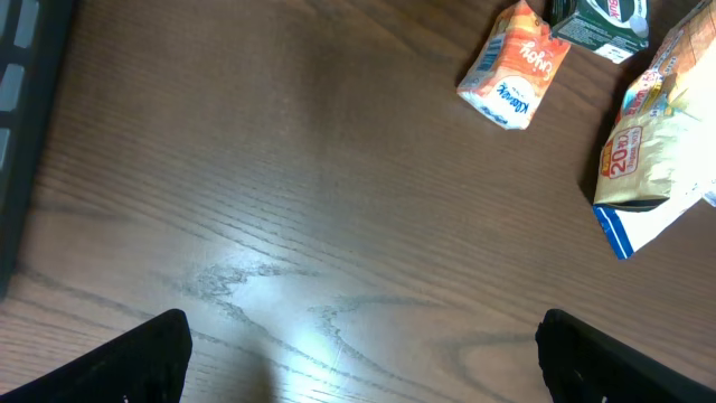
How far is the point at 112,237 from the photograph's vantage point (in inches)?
10.39

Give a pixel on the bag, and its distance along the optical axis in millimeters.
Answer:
[660, 133], 241 millimeters

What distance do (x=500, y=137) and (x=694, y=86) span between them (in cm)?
12.7

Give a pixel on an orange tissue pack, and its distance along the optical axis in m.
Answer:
[514,73], 0.243 m

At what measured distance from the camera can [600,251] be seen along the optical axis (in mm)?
313

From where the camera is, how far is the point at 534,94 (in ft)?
0.82

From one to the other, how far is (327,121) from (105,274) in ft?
0.66

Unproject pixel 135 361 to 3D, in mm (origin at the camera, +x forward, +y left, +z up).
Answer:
(73, 46, -32)

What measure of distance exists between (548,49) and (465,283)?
18.6cm

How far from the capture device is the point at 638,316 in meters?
0.33

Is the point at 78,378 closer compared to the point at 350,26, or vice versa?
the point at 78,378

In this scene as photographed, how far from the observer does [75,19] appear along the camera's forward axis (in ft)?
0.79

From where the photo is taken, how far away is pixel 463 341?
1.023 feet

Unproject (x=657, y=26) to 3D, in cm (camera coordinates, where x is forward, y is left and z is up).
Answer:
(28.8, -23.7, 14.1)

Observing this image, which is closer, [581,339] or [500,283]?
[581,339]

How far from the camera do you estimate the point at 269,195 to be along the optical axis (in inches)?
10.73

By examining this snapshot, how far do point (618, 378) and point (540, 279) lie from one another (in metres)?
0.27

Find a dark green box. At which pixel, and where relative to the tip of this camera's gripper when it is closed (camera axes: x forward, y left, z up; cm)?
(605,22), offset (14.2, -16.3, 15.2)

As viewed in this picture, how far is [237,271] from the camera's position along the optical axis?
279 millimetres
